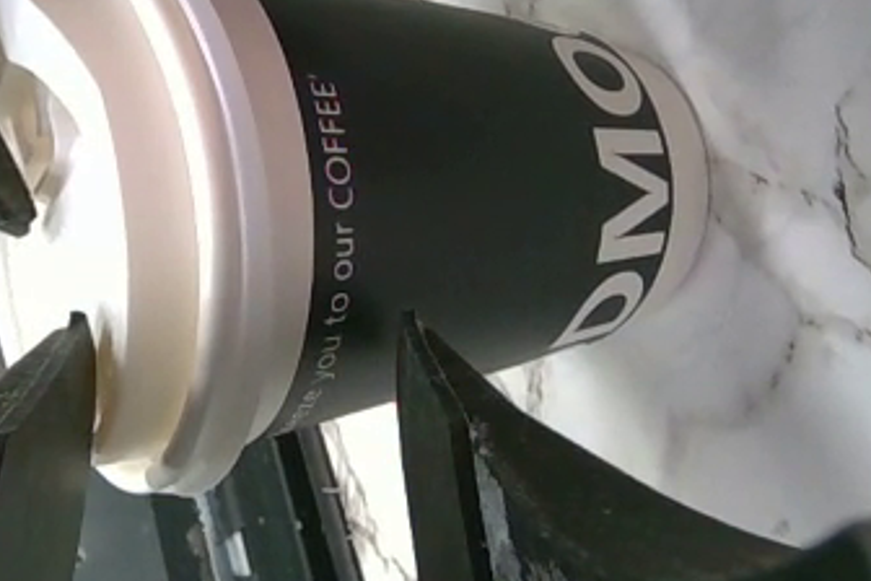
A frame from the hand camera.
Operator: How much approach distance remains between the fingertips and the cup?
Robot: 0.011 m
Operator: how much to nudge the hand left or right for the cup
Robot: right by 0.004 m
